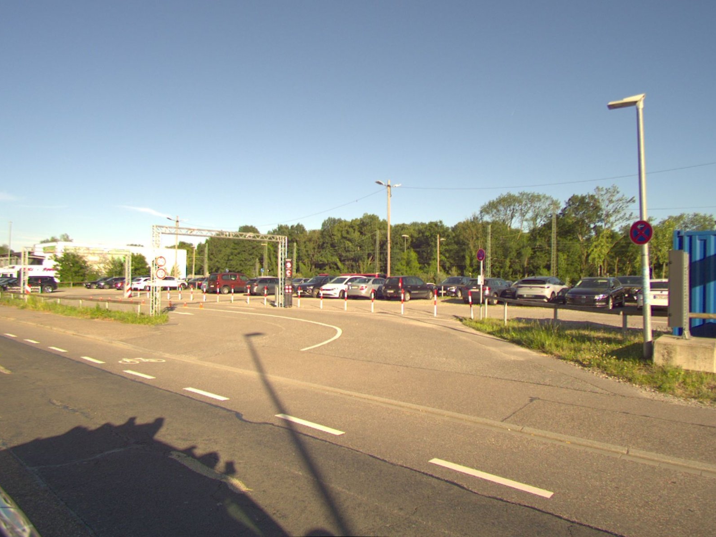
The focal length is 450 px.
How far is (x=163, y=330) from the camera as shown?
1399cm

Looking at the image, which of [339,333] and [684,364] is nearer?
[684,364]

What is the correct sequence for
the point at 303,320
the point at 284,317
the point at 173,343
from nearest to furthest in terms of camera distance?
1. the point at 173,343
2. the point at 303,320
3. the point at 284,317

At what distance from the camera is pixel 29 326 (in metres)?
16.2

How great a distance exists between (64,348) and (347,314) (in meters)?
11.1

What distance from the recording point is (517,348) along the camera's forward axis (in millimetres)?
10563

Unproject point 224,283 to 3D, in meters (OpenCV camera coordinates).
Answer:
(-11.59, 1.25, 38.44)

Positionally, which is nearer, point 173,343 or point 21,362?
point 21,362

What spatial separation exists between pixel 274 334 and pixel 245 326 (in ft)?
7.84

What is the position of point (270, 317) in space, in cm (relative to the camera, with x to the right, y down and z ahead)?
(-348, 191, 1775)

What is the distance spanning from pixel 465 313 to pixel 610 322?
5.92 metres

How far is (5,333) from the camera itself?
13795 millimetres

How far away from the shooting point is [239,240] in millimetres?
20177

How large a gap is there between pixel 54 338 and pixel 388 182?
24.3m

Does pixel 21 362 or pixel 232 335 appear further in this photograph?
pixel 232 335

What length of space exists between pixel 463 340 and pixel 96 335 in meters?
10.8

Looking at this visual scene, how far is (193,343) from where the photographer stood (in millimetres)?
11525

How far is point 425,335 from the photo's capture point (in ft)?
40.2

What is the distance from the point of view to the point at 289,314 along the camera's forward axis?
19.3m

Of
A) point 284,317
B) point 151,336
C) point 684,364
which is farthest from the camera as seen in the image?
point 284,317

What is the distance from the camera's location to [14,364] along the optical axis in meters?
7.94

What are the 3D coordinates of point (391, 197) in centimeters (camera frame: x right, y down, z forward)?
(247, -509, 3306)

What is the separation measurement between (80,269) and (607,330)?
68.4m
